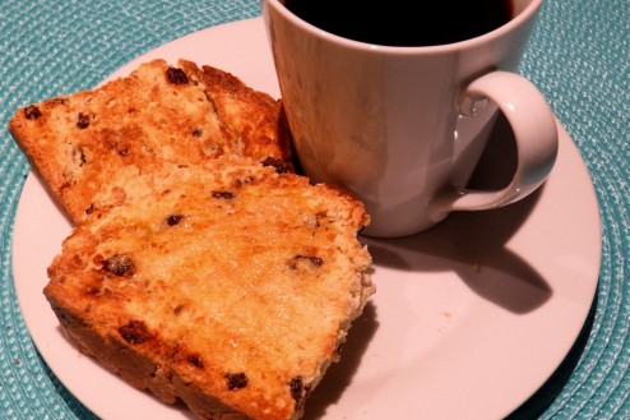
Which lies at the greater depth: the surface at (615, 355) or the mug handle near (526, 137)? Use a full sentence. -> Ranking the surface at (615, 355) and the mug handle near (526, 137) by depth, the farther comes out as the surface at (615, 355).
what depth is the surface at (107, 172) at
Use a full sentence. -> The camera is separated from the surface at (107, 172) by 41.1 centimetres.
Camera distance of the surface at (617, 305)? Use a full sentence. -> The scene depth at the surface at (617, 305) is 42.6 centimetres.
